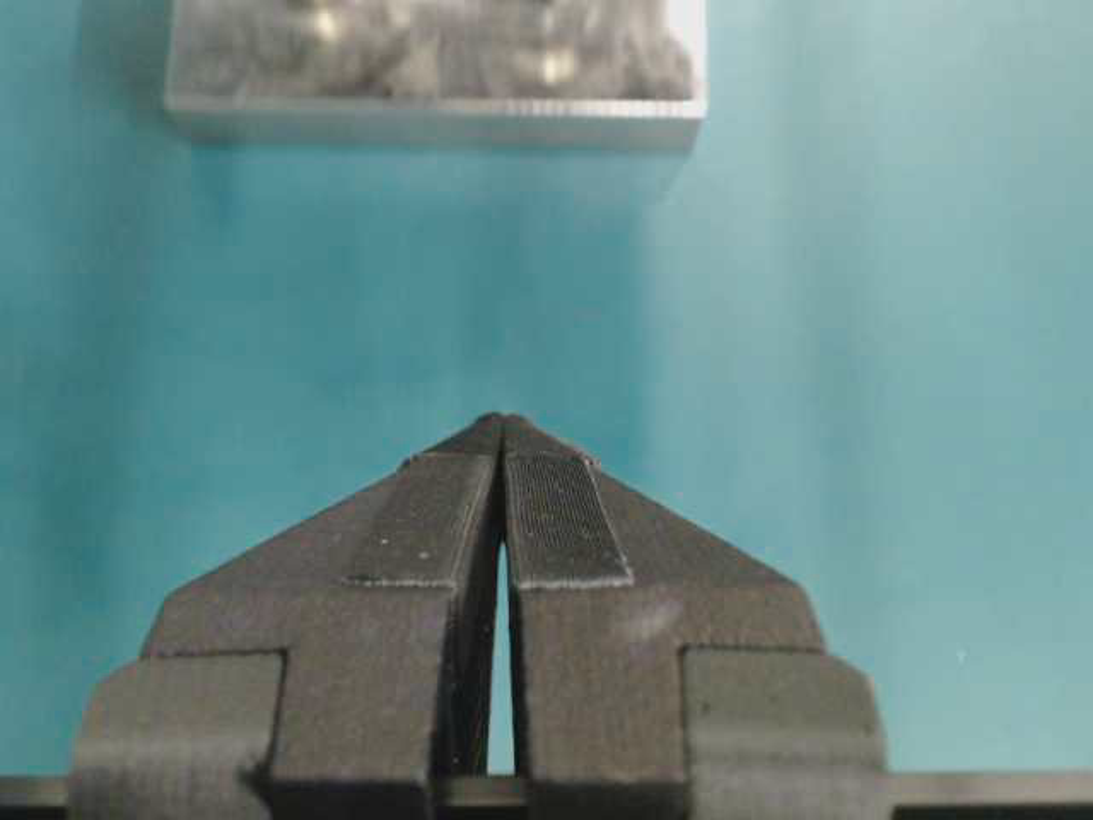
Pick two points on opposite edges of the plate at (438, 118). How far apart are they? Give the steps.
Actual span ≈ 15.2 cm
Edge pixels: (164, 75), (706, 75)
Span in pixels = 706 − 164 = 542 px
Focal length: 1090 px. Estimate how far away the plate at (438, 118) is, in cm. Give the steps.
Depth = focal length × actual span / span in pixels = 1090 × 15.2 / 542 = 30.6 cm
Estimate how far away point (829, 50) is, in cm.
33.2
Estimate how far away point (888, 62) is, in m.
0.330
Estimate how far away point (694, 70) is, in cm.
30.4
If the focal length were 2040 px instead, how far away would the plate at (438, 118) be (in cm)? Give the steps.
Depth = focal length × actual span / span in pixels = 2040 × 15.2 / 542 = 57.2 cm
